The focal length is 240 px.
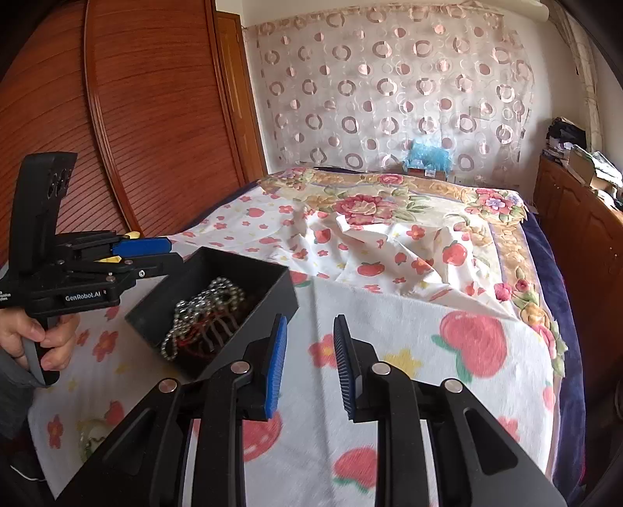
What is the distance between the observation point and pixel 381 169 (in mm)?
1834

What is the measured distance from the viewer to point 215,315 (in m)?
0.235

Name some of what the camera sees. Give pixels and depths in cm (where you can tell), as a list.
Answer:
- bed [409,332]: 20.2 cm
- wooden door [156,117]: 71.1 cm
- box [273,281]

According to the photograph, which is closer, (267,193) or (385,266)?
(385,266)

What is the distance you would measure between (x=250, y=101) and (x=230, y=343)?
2.286m

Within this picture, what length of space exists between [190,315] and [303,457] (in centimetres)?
18.5

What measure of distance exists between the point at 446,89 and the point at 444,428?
197.2 centimetres

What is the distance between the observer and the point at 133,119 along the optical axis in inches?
24.41

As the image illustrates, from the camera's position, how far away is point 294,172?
4.388 feet

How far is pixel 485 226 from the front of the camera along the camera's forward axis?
771 millimetres

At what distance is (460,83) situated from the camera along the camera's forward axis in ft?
3.576

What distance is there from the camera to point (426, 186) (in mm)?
1048

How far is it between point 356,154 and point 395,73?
791mm

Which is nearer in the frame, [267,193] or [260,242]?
[260,242]

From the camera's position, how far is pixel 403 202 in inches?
38.82

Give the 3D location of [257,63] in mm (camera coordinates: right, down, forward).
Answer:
(-480, -1802, 1566)

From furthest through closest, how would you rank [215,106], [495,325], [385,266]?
1. [215,106]
2. [385,266]
3. [495,325]

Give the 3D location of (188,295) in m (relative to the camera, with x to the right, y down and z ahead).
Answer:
(-0.144, 0.037, 0.255)
